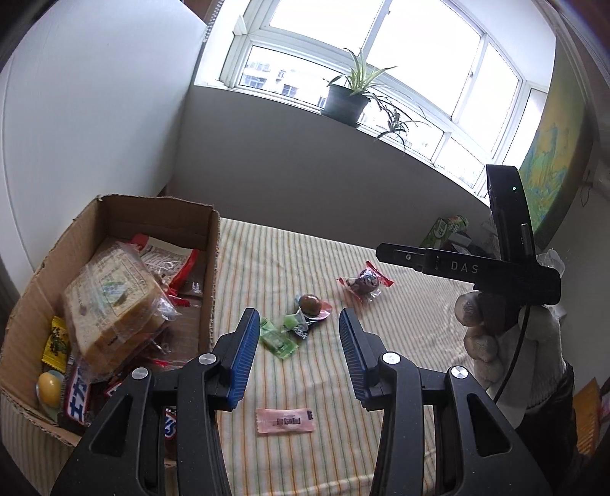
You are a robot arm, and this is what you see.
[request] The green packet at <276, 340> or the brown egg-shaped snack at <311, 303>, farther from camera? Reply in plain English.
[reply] It would be the brown egg-shaped snack.
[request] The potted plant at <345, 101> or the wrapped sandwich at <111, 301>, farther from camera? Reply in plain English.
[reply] It would be the potted plant.
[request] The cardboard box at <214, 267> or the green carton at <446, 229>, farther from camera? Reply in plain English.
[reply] It would be the green carton.
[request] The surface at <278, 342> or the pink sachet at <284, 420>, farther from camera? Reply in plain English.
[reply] It would be the surface at <278, 342>.
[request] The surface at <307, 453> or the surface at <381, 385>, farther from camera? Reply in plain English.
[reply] It would be the surface at <307, 453>.
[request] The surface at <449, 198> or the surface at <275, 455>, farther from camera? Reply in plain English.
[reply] It would be the surface at <449, 198>.
